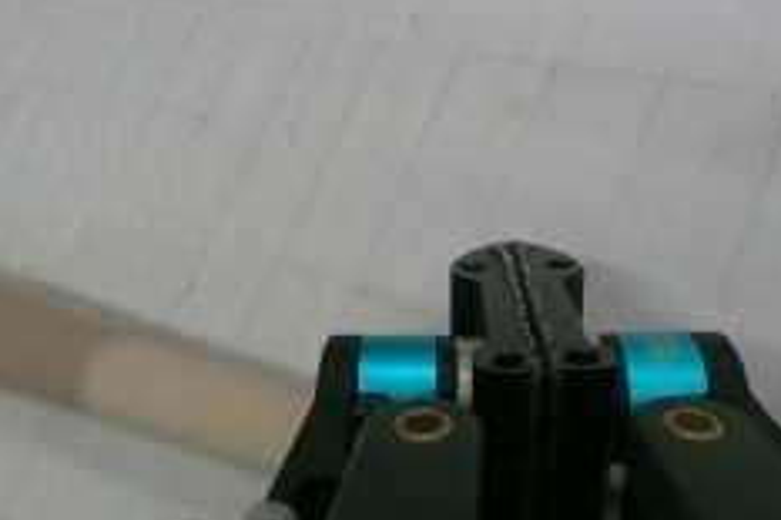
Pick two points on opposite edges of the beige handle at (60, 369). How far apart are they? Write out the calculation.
Real size ≈ 1.8 cm
Endpoints: (50, 400), (79, 314)
Size in pixels = √((79 − 50)² + (400 − 314)²) = 91 px
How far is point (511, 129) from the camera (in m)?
0.12
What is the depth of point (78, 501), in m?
0.14
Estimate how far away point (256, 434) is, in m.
0.11
